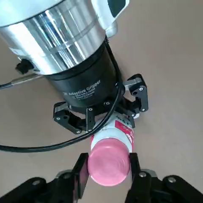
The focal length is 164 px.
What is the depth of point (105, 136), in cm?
16.9
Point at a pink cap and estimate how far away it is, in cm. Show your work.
Pixel: (108, 165)
Edges: (108, 138), (108, 185)
Size in pixels = 185 - 138 = 47 px
True size ≈ 4.1 cm
Distance from the camera = focal length × true size / size in pixels = 164 × 4.1 / 47 = 14.3 cm
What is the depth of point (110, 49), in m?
0.19
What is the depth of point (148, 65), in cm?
34.1
